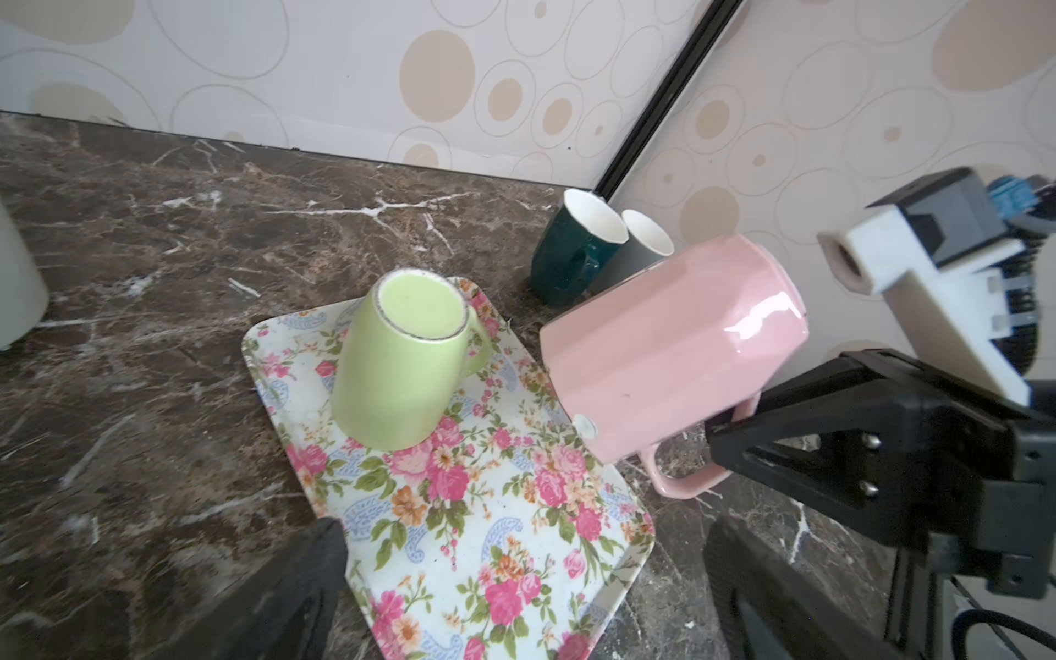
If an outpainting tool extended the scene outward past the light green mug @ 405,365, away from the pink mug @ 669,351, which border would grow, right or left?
left

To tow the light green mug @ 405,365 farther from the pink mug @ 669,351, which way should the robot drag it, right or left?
left

